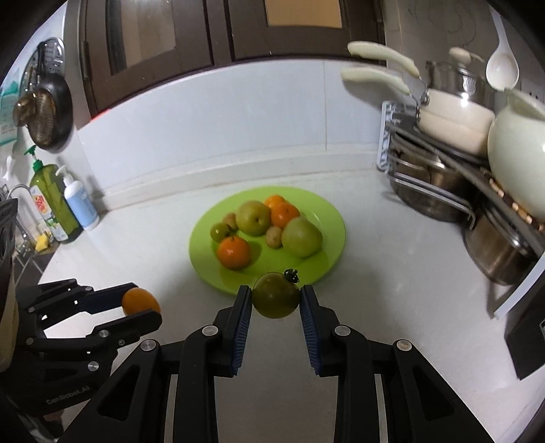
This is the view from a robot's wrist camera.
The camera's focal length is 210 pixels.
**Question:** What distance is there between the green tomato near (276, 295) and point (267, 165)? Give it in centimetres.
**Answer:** 36.2 centimetres

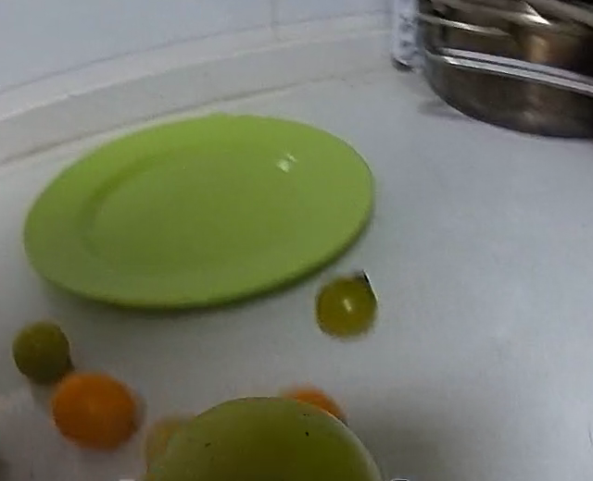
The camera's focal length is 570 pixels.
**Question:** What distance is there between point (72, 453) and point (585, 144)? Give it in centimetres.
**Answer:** 45.7 centimetres

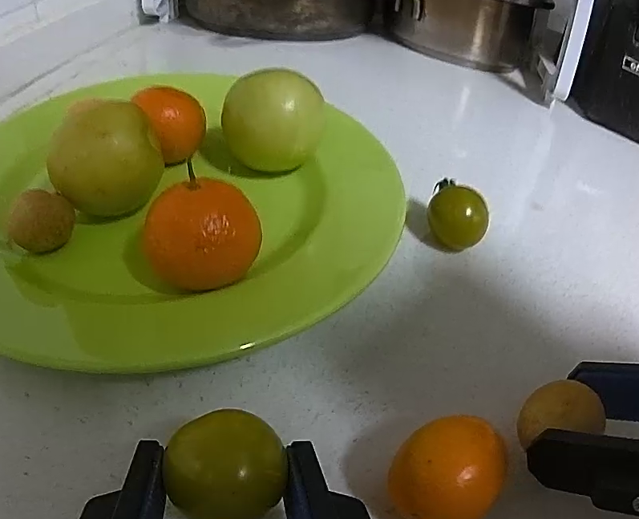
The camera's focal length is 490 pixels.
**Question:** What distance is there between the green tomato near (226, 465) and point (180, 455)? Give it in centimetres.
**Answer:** 1.1 centimetres

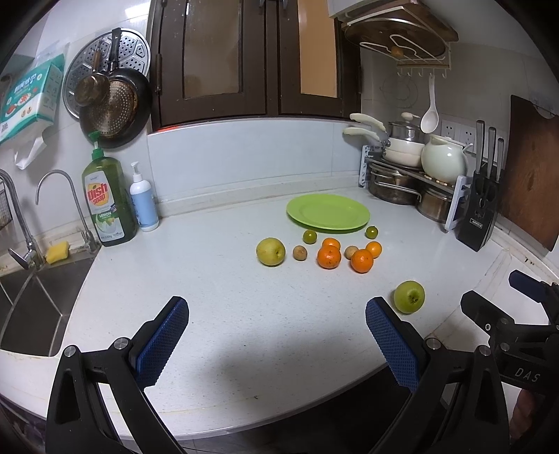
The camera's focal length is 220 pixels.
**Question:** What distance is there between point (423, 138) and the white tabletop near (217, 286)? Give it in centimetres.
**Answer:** 75.6 centimetres

